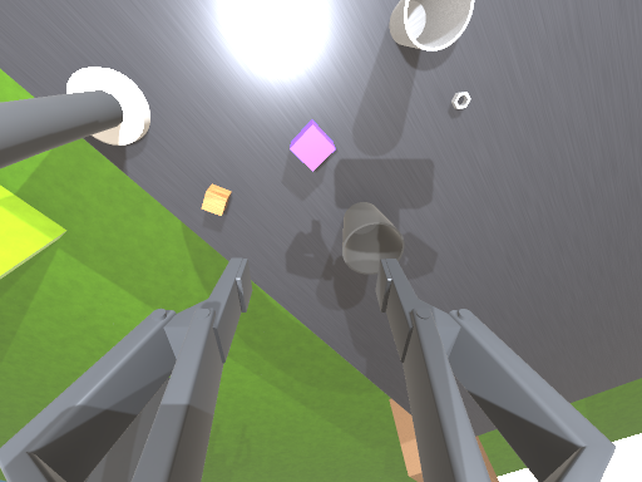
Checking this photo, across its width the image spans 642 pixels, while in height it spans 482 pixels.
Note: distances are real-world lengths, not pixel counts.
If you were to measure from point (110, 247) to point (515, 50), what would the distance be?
1.748 m

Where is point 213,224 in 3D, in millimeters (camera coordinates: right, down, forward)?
(-179, -28, 468)

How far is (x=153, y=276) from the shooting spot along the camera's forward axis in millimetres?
1561

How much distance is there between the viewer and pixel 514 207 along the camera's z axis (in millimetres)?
478

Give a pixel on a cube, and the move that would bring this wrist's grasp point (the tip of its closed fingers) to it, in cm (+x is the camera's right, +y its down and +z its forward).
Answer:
(312, 146), offset (-0.7, -14.0, 23.1)

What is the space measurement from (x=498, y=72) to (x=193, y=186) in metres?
0.456

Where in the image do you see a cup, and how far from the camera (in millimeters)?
(369, 239), 473 millimeters

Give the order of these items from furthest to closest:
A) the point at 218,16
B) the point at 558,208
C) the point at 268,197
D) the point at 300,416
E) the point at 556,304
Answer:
the point at 300,416 > the point at 556,304 > the point at 558,208 > the point at 268,197 > the point at 218,16

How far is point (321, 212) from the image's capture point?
1.529ft

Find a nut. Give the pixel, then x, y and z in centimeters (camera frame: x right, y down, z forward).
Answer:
[464,103], at (19.6, -18.7, 38.2)

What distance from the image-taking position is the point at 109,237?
55.95 inches

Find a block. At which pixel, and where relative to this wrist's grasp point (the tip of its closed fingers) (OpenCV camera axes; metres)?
(216, 200), offset (-0.151, -0.076, 0.277)

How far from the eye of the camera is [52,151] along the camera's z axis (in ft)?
3.912

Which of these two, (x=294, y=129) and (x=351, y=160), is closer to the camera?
(x=294, y=129)

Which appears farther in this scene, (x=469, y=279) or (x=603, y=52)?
(x=469, y=279)

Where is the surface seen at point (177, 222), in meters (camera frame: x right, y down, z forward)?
(-0.714, -0.090, 1.395)

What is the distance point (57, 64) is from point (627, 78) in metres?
0.742

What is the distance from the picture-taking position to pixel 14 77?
349mm

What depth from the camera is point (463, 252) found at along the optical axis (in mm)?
523

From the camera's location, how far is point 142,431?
5.654 feet

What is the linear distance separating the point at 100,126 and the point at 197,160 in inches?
4.55
